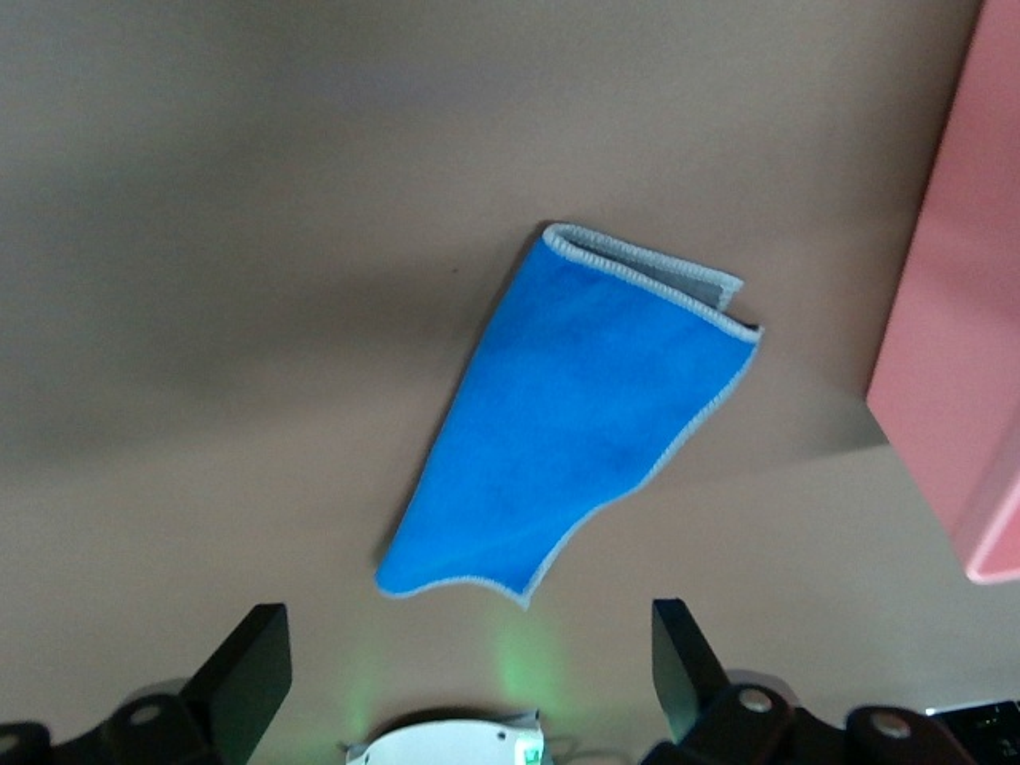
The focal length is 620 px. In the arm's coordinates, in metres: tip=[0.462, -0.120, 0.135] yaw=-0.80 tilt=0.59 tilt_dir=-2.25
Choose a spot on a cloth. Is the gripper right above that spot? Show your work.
Cloth: at (582, 421)
Going straight down, the gripper lands at: (459, 313)
Error right in the image ≈ 0.058 m
Error up in the image ≈ -0.062 m
Image right, in the arm's axes = (cos(yaw), sin(yaw)) = (cos(-0.80), sin(-0.80)) = (0.697, -0.717)
Image up, in the arm's axes = (-sin(yaw), cos(yaw)) = (0.717, 0.697)
Move = error right * image right + error up * image up = 0.058 * (0.697, -0.717) + (-0.062) * (0.717, 0.697) = (-0.004, -0.085) m
Target = tip + move = (0.462, -0.120) + (-0.004, -0.085) = (0.458, -0.205) m
Length of the move = sqrt((-0.004)^2 + (-0.085)^2) = 0.085 m
Lined up (within 0.02 m)? 0.085 >= 0.02, so no
